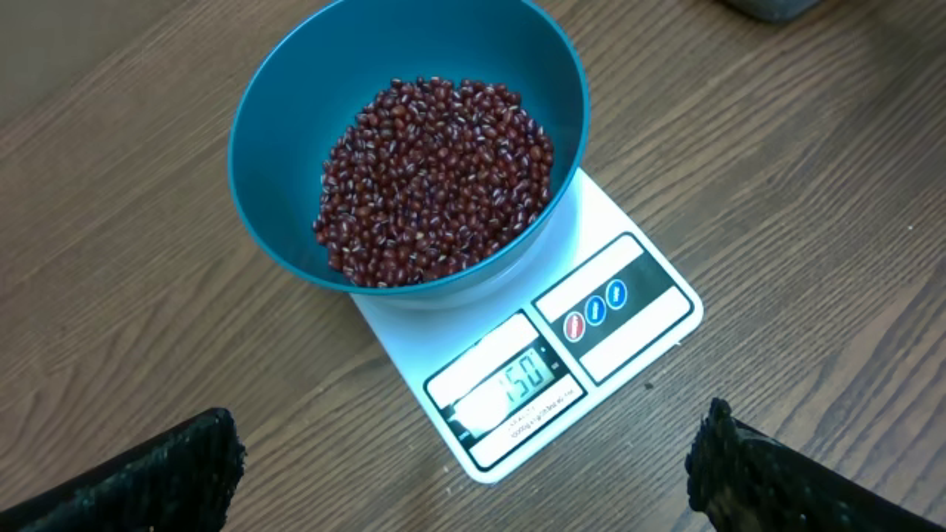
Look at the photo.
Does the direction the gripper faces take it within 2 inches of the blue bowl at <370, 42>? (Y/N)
N
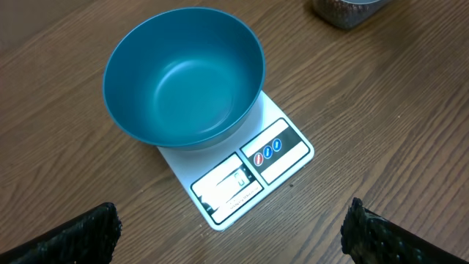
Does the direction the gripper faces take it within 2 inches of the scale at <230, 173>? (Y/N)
N
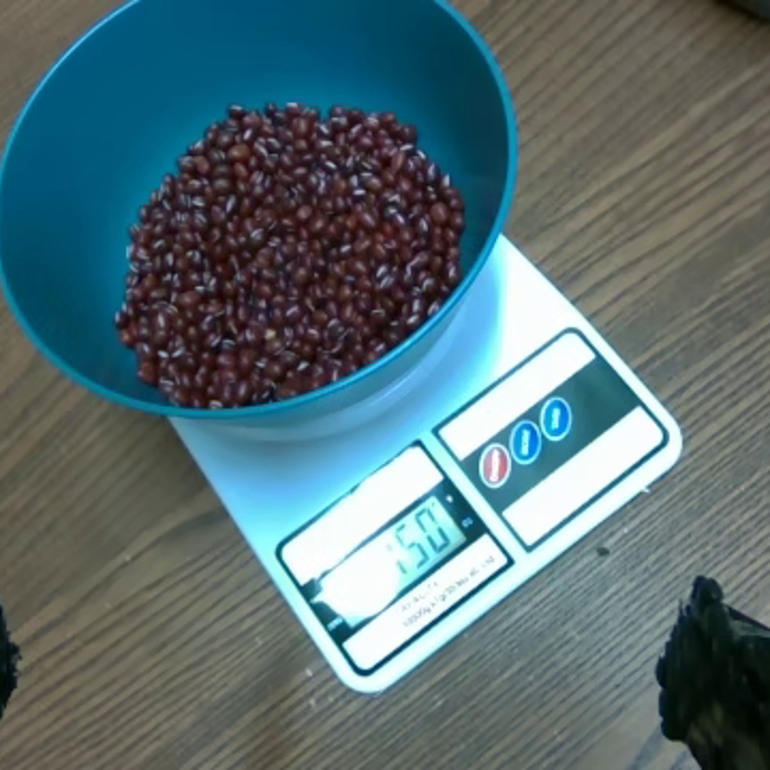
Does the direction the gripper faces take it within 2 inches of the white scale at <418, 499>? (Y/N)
N
